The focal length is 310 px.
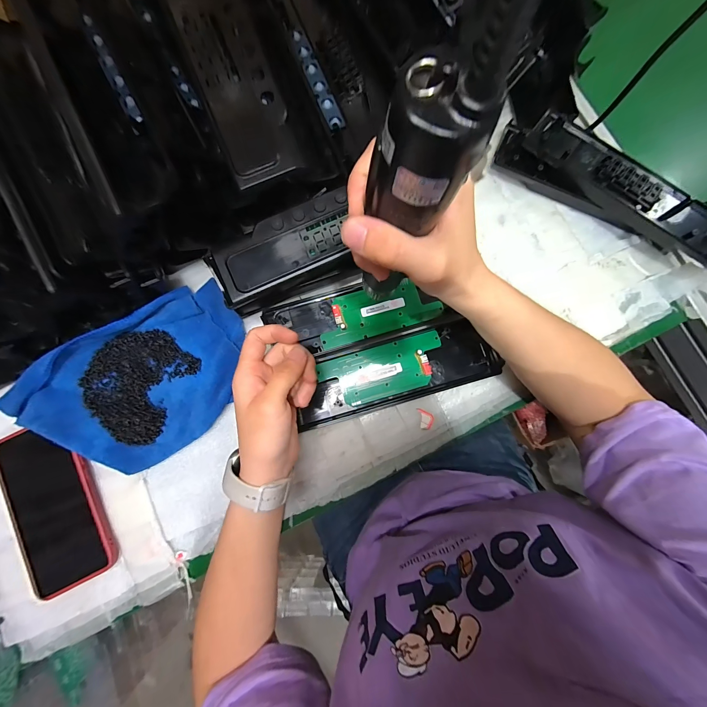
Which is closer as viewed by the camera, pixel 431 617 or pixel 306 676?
pixel 431 617

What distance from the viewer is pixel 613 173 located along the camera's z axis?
34.4 centimetres

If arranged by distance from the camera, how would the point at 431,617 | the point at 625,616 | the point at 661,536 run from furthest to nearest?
the point at 431,617 → the point at 661,536 → the point at 625,616

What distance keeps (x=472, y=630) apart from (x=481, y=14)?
0.518 meters

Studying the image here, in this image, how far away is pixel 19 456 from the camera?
0.328m

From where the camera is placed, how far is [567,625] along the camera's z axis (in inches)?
7.22

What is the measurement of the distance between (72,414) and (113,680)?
1.202 feet

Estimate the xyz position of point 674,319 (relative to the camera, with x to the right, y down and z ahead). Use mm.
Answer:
(371, -39, 353)

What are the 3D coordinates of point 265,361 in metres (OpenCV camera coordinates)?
(-0.078, 0.007, 0.271)

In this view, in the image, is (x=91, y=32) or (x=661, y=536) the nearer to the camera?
(x=661, y=536)

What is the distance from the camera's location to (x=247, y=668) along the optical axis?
0.269 metres

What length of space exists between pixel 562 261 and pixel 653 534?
0.903ft

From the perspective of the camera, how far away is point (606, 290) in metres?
0.351

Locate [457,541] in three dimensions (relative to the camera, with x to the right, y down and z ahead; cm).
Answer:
(9.5, 17.2, 28.0)

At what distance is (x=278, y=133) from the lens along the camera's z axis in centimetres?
26.1

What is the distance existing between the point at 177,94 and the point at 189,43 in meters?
0.042

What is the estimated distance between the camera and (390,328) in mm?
338

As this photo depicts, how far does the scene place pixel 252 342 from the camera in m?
0.262

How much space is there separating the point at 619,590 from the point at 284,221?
371 mm

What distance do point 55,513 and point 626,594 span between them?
0.539 m

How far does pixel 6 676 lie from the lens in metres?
0.411

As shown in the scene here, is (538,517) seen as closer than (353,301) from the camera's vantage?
Yes

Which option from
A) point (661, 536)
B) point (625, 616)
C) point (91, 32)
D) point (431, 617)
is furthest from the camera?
point (91, 32)
